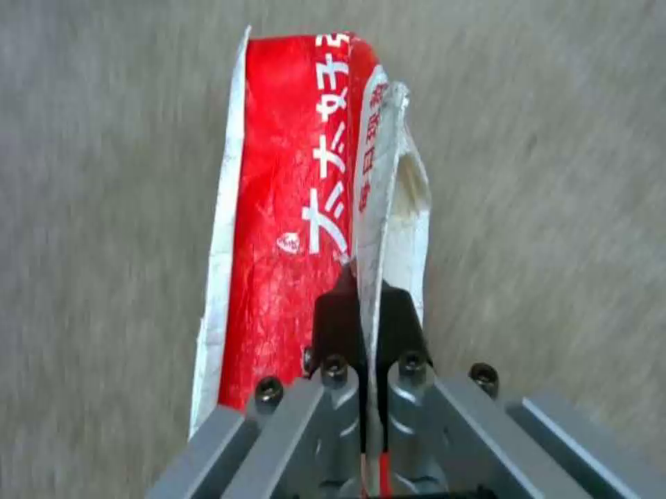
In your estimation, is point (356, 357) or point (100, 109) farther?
point (100, 109)

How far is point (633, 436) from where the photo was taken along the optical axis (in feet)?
0.501

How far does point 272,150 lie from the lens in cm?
15.8

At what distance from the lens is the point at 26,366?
0.138 m

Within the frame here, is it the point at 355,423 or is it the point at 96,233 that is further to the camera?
the point at 96,233

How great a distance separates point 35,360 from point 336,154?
0.141 meters

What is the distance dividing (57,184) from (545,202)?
0.838 feet

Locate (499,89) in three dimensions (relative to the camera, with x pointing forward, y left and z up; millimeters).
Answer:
(218, -106, 75)

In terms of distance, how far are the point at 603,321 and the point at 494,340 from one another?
6.0 cm

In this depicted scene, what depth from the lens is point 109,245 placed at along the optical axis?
0.519ft

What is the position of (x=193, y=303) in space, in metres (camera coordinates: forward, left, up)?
(0.153, 0.062, -0.019)

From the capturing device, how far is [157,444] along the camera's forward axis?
0.133 meters

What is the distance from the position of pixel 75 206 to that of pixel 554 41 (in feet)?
1.000

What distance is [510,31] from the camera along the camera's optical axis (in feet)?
0.778

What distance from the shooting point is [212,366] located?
140 mm

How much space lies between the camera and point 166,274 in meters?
0.156

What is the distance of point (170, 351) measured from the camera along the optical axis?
145 millimetres

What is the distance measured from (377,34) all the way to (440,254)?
0.121 meters

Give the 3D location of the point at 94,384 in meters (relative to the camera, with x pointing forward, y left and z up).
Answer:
(0.138, 0.097, -0.042)

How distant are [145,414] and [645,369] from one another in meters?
0.228

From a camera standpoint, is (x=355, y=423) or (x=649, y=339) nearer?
(x=355, y=423)

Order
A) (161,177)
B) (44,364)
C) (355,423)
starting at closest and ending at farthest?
(355,423) → (44,364) → (161,177)

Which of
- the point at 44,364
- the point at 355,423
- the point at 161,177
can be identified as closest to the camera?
the point at 355,423
